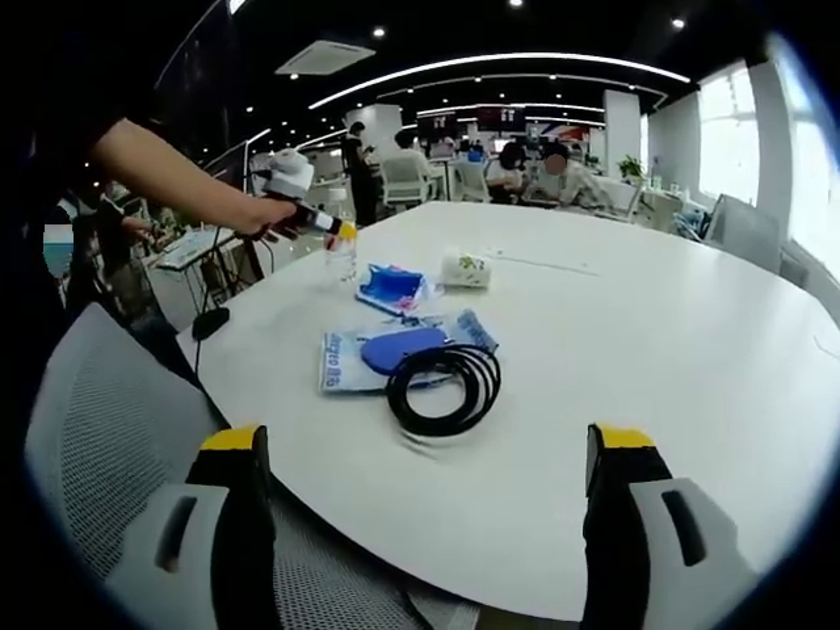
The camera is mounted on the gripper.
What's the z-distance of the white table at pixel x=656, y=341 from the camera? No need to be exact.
It's about 30 cm away.

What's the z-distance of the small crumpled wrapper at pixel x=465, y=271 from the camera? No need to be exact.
The camera is 46 cm from the small crumpled wrapper at pixel x=465, y=271.

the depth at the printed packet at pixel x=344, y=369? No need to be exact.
The depth is 32 cm.

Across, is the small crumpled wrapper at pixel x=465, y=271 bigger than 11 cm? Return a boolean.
false

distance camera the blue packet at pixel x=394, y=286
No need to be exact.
Close to 47 cm.

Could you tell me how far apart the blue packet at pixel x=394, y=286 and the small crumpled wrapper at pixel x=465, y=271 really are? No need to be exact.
Just about 12 cm.

